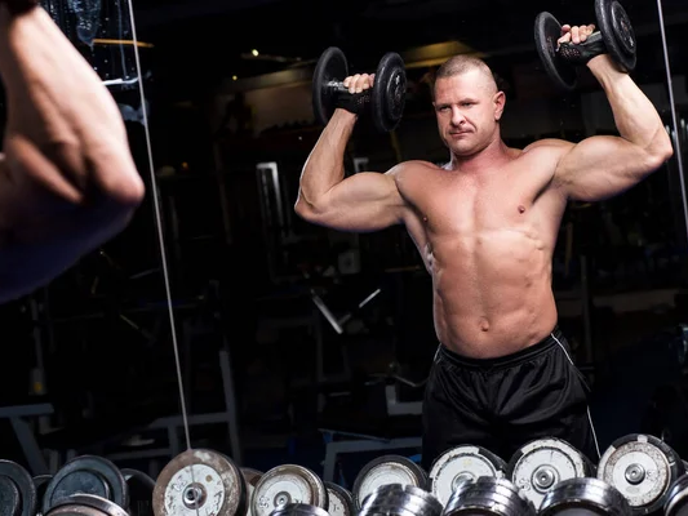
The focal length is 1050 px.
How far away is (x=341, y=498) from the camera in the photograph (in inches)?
107

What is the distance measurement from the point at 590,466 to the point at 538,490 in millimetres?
135

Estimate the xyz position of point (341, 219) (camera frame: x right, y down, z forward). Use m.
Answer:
(-0.01, -0.10, 2.83)

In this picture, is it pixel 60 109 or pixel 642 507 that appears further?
pixel 642 507

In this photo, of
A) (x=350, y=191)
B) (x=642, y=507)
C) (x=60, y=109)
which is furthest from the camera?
(x=350, y=191)

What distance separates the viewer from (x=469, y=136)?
8.74ft

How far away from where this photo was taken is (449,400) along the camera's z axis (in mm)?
2647

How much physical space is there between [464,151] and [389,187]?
234mm

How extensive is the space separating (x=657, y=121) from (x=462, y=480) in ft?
3.22

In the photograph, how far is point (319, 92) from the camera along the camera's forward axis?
9.22 ft

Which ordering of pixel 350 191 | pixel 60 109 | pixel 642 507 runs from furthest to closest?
pixel 350 191
pixel 642 507
pixel 60 109

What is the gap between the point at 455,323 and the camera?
266 centimetres

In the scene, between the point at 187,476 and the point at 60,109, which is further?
the point at 187,476

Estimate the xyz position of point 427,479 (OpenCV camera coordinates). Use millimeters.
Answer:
(208, 549, 2599)

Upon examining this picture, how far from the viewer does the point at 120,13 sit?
9.47 feet

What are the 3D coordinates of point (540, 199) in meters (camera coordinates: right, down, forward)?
(0.49, -0.15, 2.62)

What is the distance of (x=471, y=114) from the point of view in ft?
8.71

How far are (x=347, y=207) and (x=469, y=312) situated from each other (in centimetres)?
45

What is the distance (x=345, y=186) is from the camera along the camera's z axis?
2811 mm

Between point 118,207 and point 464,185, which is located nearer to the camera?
point 118,207

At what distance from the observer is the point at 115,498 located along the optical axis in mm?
2792

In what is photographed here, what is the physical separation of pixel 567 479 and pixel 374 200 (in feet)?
2.98

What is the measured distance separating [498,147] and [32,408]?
6.70ft
